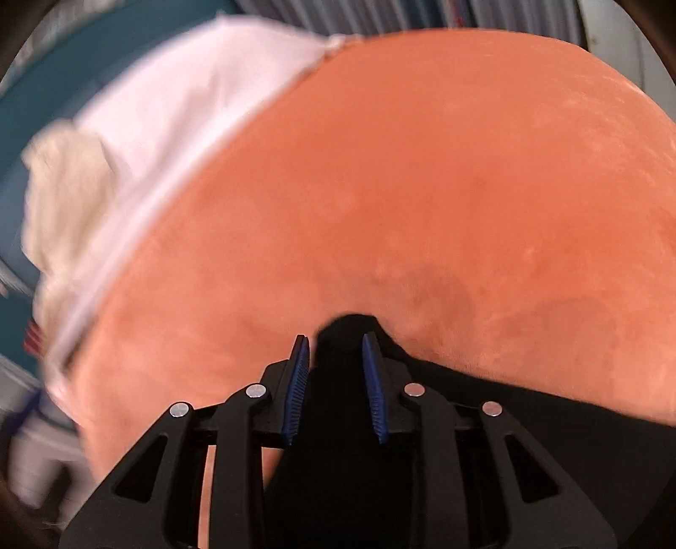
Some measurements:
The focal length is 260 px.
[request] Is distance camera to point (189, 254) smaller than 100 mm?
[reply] no
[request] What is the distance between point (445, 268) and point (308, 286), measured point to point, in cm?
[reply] It comes to 9.4 cm.
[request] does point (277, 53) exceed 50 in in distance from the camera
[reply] no
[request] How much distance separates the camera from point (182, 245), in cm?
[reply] Point (182, 245) sits about 29.9 cm away.
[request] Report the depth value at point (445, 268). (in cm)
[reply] Depth: 15.1 cm.
